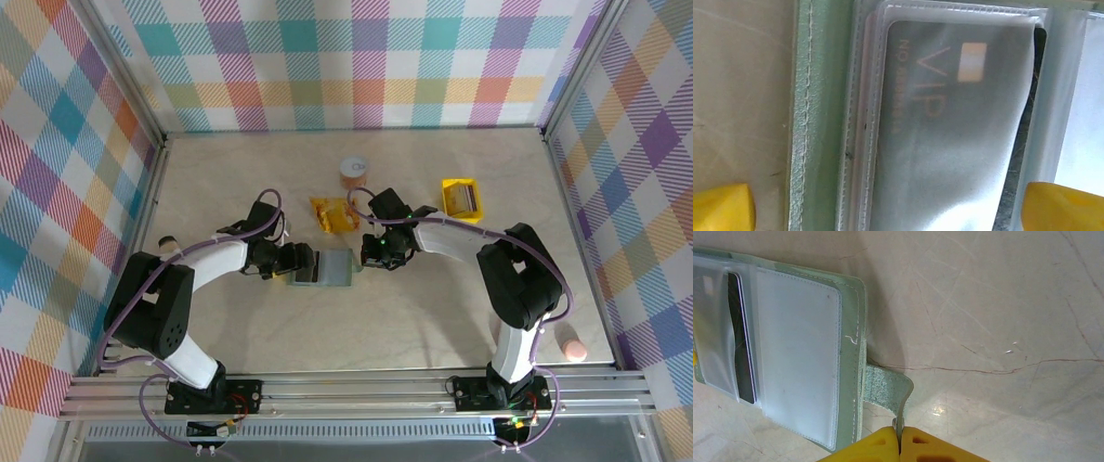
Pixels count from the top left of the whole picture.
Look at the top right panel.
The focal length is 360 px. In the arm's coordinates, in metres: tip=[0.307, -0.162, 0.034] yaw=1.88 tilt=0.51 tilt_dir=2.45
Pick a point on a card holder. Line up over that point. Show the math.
Card holder: pixel (810, 121)
Going straight down, the gripper lands at: (885, 200)
Gap right in the picture ≈ -0.016 m
Gap up in the picture ≈ 0.021 m
Picture right, in the arm's axes = (cos(yaw), sin(yaw)) = (cos(1.88), sin(1.88)) = (-0.304, 0.953)
Picture up, in the arm's axes = (-sin(yaw), cos(yaw)) = (-0.953, -0.304)
Move = gap right * picture right + gap up * picture up = -0.016 * (-0.304, 0.953) + 0.021 * (-0.953, -0.304) = (-0.015, -0.022) m
New position = tip + move = (0.307, -0.162) + (-0.015, -0.022) = (0.292, -0.184) m
Distance to move = sqrt((-0.015)^2 + (-0.022)^2) = 0.027 m
Lined up already (within 0.02 m)? 0.027 >= 0.02, so no
